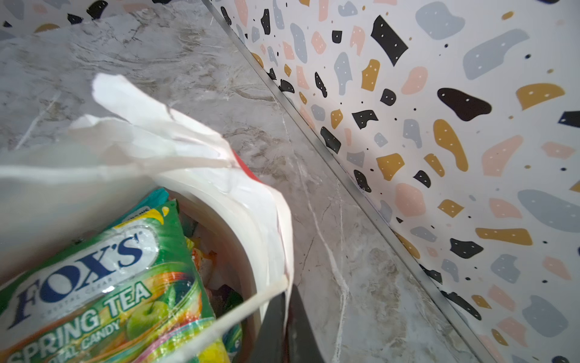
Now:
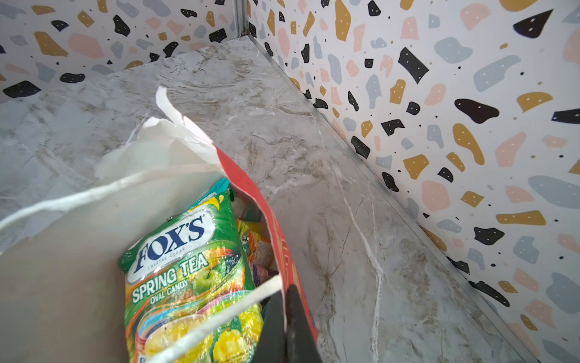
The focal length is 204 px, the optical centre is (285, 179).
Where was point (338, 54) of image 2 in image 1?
[302, 24]
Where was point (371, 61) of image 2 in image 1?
[339, 33]
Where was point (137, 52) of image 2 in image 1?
[47, 12]
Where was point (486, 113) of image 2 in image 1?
[475, 109]
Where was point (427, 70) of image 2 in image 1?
[405, 48]
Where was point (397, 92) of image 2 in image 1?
[370, 76]
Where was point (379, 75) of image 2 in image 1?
[349, 53]
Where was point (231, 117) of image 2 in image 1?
[173, 102]
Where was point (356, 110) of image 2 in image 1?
[325, 96]
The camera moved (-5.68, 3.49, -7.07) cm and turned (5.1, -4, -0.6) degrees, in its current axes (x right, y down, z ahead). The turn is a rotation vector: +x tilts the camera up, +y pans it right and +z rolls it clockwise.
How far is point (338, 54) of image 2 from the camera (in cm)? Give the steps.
Same point in image 1: (302, 24)
Lens distortion: small, but non-square pixels can throw off triangulation
Estimated depth ~ 42.4 cm
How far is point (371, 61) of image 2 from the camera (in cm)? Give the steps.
Same point in image 1: (339, 33)
Lens distortion: small, but non-square pixels can throw off triangulation
Estimated depth ~ 37.5 cm
